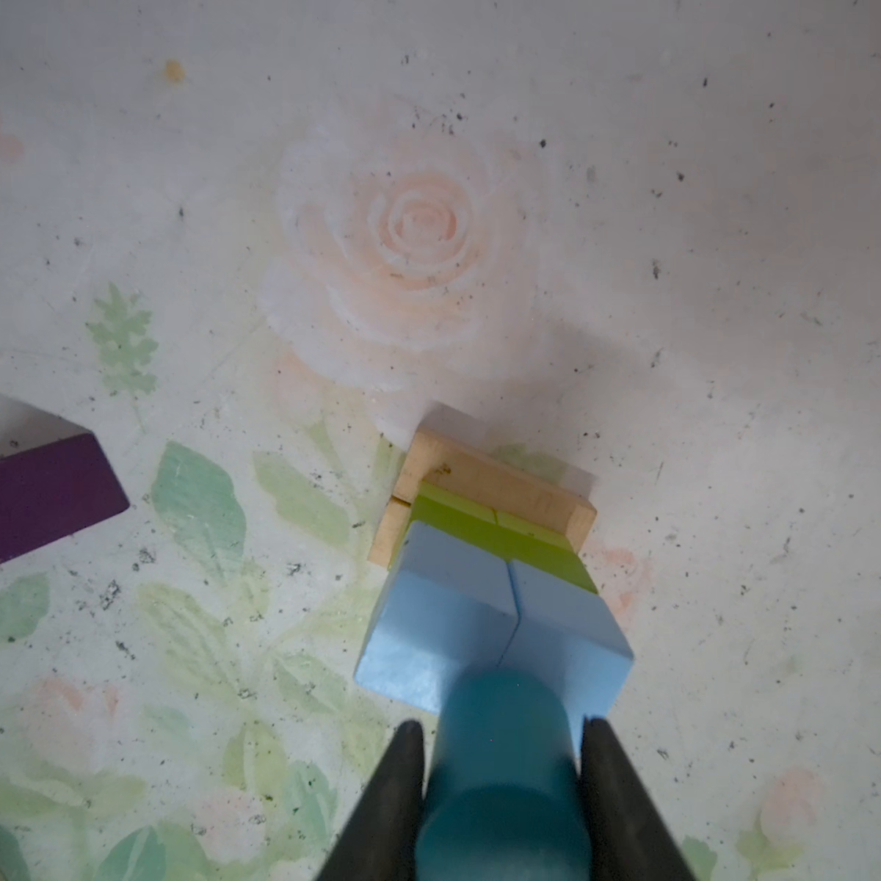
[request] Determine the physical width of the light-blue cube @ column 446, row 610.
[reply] 3.0 cm.
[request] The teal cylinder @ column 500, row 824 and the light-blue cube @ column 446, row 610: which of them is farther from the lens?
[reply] The light-blue cube.
